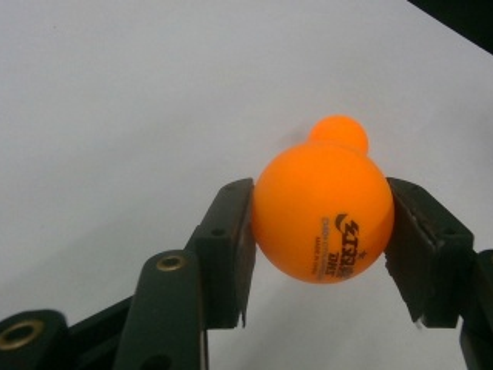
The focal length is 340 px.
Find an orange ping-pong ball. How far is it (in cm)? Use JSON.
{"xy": [324, 211], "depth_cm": 6.8}
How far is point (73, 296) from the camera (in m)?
0.149
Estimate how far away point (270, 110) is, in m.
0.253
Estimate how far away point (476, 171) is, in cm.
27.7
